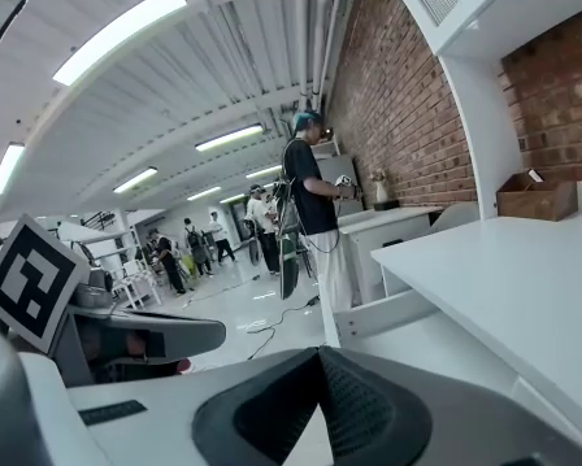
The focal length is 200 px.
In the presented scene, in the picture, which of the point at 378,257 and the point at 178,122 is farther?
the point at 178,122

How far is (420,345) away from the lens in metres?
0.319

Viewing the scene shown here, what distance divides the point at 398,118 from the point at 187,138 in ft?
10.763

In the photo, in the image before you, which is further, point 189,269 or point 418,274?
point 189,269

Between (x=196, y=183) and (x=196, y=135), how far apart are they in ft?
4.258

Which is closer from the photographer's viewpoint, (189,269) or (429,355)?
(429,355)

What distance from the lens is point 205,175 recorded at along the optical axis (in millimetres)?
4187

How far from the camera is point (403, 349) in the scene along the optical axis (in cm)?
32.9

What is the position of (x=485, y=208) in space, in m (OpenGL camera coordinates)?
(0.535, 0.084, -0.394)

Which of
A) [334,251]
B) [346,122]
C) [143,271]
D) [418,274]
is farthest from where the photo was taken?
[143,271]

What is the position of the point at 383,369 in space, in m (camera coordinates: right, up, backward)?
(0.039, -0.059, -0.067)

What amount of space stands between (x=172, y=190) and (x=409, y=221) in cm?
486.6

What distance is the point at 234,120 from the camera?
307.6 centimetres

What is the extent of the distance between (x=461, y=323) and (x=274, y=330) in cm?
163.9

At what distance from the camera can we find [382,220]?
105.4 cm

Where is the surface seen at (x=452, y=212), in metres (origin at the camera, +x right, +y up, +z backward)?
(0.735, 0.113, -0.724)

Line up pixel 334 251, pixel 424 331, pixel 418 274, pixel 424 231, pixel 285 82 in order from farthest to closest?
pixel 285 82 > pixel 334 251 > pixel 424 231 > pixel 424 331 > pixel 418 274

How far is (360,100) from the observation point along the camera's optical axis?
169.3cm

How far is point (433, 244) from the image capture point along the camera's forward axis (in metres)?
0.364

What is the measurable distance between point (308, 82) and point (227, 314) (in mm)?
3277

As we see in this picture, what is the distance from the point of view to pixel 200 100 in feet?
8.411

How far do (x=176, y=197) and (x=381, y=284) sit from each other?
4752 millimetres

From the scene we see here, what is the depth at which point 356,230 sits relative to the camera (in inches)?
39.53
